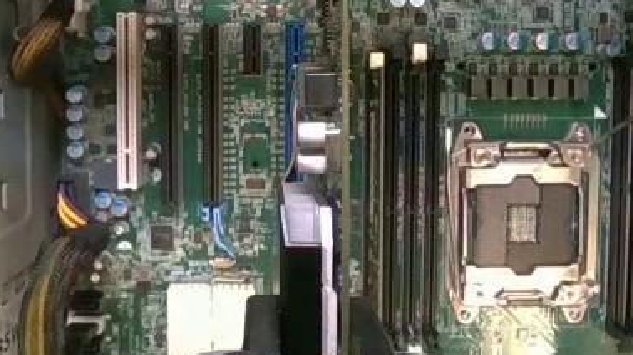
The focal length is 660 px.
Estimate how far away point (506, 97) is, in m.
0.328
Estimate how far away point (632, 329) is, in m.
0.328
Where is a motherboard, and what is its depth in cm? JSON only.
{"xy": [509, 164], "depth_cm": 32.8}
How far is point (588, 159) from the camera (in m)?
0.330
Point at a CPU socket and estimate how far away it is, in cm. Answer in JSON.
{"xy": [524, 198], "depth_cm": 33.0}
